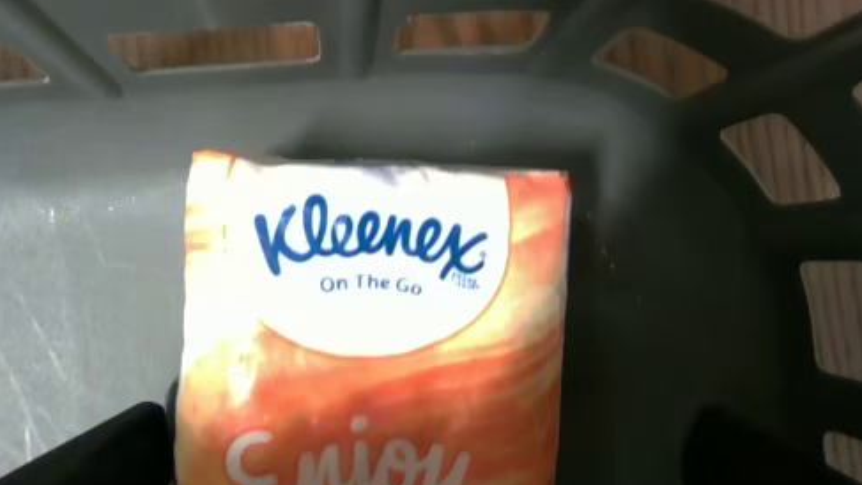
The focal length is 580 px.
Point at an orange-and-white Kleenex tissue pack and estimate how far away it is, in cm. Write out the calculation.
Location: (370, 381)
Opposite edges: (185, 350), (560, 367)
Apparent span = √((560 − 185)² + (367 − 350)²) = 375 px
Actual span ≈ 4.9 cm
Distance = focal length × actual span ÷ apparent span = 580 × 4.9 ÷ 375 = 7.6 cm
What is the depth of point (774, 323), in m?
0.10
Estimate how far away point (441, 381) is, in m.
0.07
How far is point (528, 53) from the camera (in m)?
0.09
